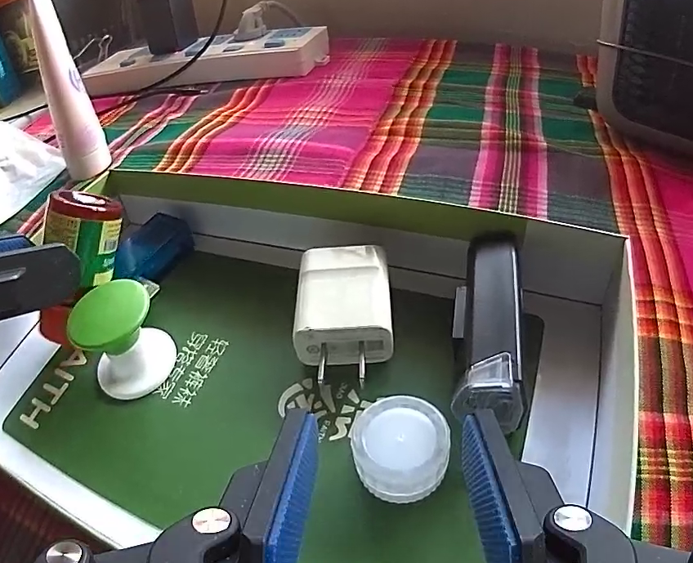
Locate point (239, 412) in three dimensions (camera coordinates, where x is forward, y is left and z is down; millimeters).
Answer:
(165, 37, 44)

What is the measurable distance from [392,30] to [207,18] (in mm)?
254

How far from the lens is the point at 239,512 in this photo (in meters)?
0.081

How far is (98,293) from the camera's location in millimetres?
169

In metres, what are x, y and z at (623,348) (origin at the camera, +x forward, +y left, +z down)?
(0.135, -0.083, 0.020)

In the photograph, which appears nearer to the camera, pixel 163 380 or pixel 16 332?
pixel 163 380

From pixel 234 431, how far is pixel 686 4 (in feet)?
1.027

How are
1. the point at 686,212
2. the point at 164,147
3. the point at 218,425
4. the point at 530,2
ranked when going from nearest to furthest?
the point at 218,425, the point at 686,212, the point at 164,147, the point at 530,2

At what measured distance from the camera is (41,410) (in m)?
0.170

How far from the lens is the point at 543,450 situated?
14.0 cm

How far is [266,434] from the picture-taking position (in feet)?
0.516

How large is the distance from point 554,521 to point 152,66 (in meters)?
0.480

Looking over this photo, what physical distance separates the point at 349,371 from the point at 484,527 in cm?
9.1

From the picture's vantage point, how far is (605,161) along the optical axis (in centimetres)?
26.0

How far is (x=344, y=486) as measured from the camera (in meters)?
0.141

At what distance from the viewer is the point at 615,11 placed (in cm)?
23.8

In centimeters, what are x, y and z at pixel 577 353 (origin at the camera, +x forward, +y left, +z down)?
(16.4, -8.2, 2.5)

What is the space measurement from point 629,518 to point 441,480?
2.26 inches

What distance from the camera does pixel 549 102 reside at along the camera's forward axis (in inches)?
12.95

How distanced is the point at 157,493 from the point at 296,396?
0.058 metres

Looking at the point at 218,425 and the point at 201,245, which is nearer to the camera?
the point at 218,425

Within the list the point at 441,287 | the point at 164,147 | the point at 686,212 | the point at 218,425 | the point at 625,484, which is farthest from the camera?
the point at 164,147

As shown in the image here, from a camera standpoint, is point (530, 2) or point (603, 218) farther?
point (530, 2)
